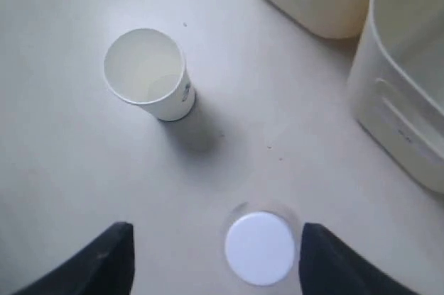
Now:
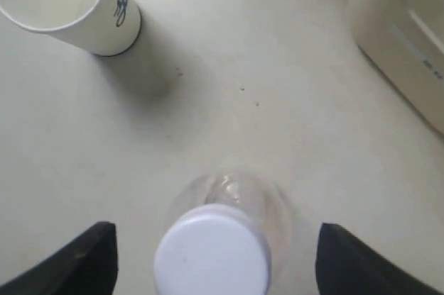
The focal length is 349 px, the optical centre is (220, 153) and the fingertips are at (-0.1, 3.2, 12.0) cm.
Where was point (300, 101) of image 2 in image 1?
[313, 157]
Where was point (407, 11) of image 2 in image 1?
[381, 97]
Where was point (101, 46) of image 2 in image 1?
[167, 114]
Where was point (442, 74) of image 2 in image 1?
[411, 139]
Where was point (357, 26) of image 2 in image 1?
[353, 105]
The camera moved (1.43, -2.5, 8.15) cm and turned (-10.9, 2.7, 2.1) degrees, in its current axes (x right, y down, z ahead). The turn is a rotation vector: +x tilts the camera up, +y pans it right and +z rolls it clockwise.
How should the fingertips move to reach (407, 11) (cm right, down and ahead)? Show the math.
Same point in image 1: (381, 97)
Lens distortion: small
Corrected for the turn = (381, 97) rotated by (10.9, -2.7, -2.1) degrees = (366, 22)
Disparity in x = 366 − 407 = -41 px
Pixels from centre = 366 − 220 = 146 px
Depth = (focal length × move right − pixels from centre × move ahead) / disparity = (349 × 1.43 − 146 × 8.15) / (-41) = (499.07 − 1189.9) / (-41) = -690.83 / (-41) = 16.8 cm
Right of the camera ≈ 8.8 cm
Down from the camera ≈ -6.8 cm
Offset = (right, down, depth) − fingertips = (8.8, -6.8, 16.8) − (-0.1, 3.2, 12.0) = (8.9, -10.0, 4.8) cm
Between the fingers? no
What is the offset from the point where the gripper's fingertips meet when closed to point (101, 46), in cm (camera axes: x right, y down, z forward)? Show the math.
Same point in image 1: (167, 114)
Lens distortion: small
Corrected for the turn = (167, 114) rotated by (10.9, -2.7, -2.1) degrees = (145, 46)
Disparity in x = 145 − 101 = 44 px
Pixels from centre = 145 − 220 = -75 px
Depth = (focal length × move right − pixels from centre × move ahead) / disparity = (349 × 1.43 − (-75) × 8.15) / 44 = (499.07 − (-611.25)) / 44 = 1110.32 / 44 = 25.2 cm
Right of the camera = (x − centre x) × depth / focal length = (101 − 220) × 25.2 / 349 = -8.6 cm
Down from the camera = (y − centre y) × depth / focal length = (46 − 153) × 25.2 / 349 = -7.7 cm
Offset = (right, down, depth) − fingertips = (-8.6, -7.7, 25.2) − (-0.1, 3.2, 12.0) = (-8.5, -10.9, 13.2) cm
Between the fingers? no
